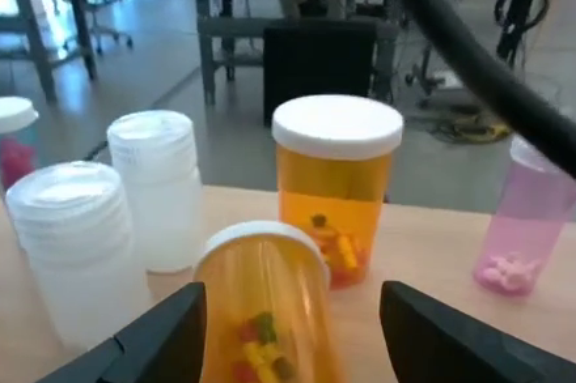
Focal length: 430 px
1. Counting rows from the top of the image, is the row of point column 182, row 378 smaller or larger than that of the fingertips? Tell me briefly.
The row number is larger for point column 182, row 378.
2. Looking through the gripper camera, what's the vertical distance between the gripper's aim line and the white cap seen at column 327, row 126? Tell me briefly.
3.9 cm up in the wrist view.
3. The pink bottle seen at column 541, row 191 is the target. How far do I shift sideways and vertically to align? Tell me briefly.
8.3 cm right and 1.8 cm up, roughly.
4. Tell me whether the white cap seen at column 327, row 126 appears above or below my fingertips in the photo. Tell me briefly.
In the photo, the white cap seen at column 327, row 126 is above the fingertips.
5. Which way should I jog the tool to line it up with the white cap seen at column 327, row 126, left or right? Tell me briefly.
Looks like right.
